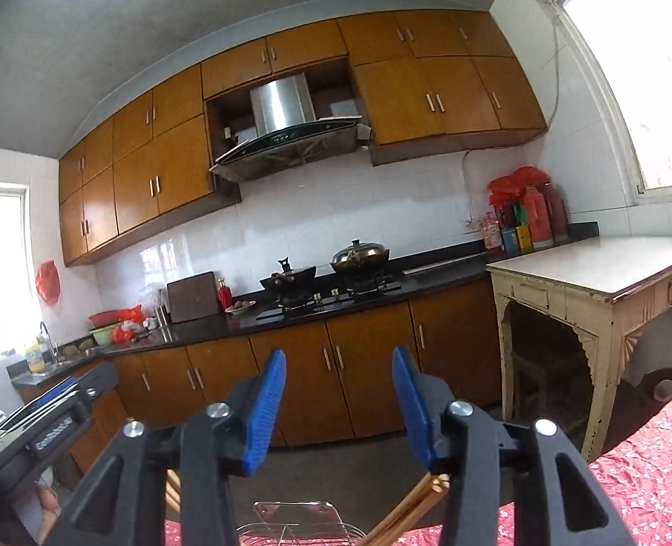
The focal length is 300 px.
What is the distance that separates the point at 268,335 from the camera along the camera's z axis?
131.1 centimetres

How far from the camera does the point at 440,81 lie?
132.8 cm

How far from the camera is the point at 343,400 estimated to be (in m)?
1.32

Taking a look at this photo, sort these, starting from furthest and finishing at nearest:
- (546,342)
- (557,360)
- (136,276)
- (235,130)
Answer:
(136,276)
(235,130)
(546,342)
(557,360)

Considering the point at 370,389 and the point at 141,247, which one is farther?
the point at 141,247

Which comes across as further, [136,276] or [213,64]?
[136,276]

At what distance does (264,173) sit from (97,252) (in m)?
1.44

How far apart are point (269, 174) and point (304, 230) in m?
0.44

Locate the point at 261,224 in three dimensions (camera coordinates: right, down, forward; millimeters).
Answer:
(-478, -317, 1849)

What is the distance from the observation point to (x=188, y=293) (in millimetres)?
1860

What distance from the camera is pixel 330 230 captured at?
5.961 ft

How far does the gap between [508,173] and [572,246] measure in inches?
33.25

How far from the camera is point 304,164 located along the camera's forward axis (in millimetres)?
1797

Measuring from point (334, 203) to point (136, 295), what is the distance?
1.72 metres

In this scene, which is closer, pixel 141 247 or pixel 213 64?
pixel 213 64

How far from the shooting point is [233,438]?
73mm

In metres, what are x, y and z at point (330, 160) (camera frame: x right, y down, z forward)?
(-0.036, -0.717, 1.784)

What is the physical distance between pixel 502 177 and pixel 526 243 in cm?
48.3

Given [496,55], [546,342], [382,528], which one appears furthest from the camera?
[496,55]

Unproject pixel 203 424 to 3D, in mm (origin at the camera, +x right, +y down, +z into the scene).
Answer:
(-38, 43, 71)

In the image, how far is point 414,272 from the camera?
1.64m

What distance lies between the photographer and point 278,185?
1.82 meters

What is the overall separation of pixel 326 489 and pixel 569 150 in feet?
7.08
